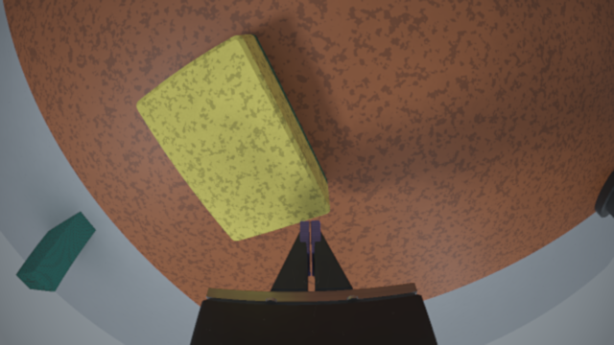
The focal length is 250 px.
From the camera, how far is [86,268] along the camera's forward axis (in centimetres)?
150.1

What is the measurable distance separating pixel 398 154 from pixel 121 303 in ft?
9.252

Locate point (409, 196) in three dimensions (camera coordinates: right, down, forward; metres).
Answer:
(0.080, 0.019, 0.185)

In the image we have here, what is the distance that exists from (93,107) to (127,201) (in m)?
0.092

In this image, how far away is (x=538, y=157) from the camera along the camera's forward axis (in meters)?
0.163

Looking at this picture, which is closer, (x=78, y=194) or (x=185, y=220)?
(x=185, y=220)

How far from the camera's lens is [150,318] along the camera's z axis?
1.881 metres

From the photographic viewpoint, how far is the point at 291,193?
14.0 centimetres

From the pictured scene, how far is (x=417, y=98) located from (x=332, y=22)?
7.0cm

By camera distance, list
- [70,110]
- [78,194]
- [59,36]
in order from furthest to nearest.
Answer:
[78,194], [70,110], [59,36]

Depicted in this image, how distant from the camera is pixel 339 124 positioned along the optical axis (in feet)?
0.507

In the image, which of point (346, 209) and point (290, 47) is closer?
point (290, 47)

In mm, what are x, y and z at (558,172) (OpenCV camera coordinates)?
(266, -1, 170)

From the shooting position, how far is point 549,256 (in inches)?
54.62

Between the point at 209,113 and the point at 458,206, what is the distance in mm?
203

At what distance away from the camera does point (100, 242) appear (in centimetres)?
126.6

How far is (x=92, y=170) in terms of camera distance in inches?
6.86
